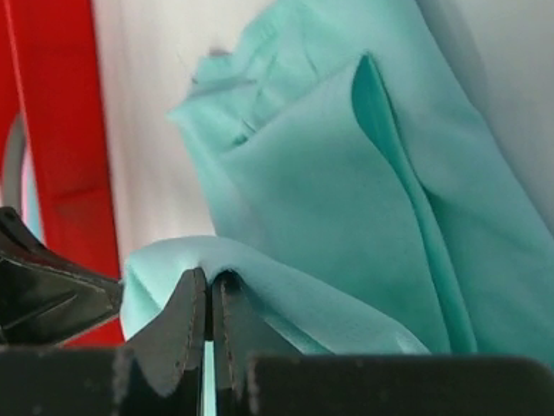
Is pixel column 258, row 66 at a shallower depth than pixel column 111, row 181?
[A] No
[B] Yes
B
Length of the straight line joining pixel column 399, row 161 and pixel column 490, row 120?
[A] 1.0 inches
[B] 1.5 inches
B
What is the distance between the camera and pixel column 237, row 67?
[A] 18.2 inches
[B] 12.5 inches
B
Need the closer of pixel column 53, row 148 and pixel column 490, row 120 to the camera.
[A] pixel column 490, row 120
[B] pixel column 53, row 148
A
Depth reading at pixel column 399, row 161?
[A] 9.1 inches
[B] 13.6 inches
A
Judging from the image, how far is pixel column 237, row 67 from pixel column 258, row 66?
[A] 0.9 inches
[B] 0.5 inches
A
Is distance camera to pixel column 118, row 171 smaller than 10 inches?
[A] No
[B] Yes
A
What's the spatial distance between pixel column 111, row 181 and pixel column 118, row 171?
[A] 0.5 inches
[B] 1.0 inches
B
